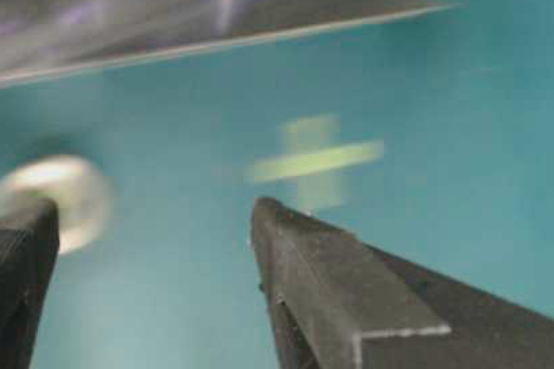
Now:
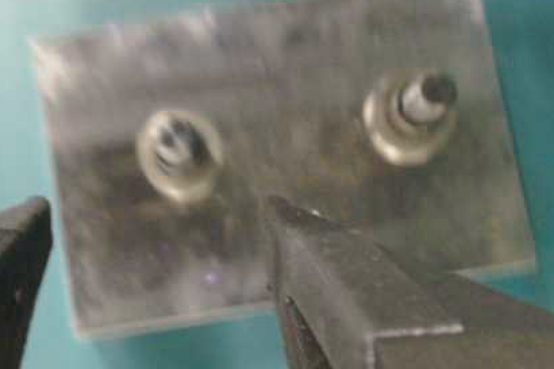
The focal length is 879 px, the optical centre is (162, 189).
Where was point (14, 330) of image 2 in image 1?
on the gripper
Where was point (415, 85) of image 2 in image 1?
out of view
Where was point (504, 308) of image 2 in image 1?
on the gripper
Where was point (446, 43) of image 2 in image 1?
out of view
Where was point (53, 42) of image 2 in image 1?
out of view
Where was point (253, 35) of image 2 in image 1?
out of view
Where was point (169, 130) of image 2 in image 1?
out of view
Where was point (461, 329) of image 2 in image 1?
on the gripper
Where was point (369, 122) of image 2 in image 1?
out of view
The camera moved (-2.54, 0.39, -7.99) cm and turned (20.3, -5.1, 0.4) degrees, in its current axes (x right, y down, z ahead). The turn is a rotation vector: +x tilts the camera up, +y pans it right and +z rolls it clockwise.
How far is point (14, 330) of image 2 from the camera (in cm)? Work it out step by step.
Match in image 1: it moves with the camera, so can't triangulate
Depth: about 13.5 cm
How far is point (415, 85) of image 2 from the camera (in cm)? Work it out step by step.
Match in image 1: out of view, so can't triangulate
Depth: about 23.9 cm
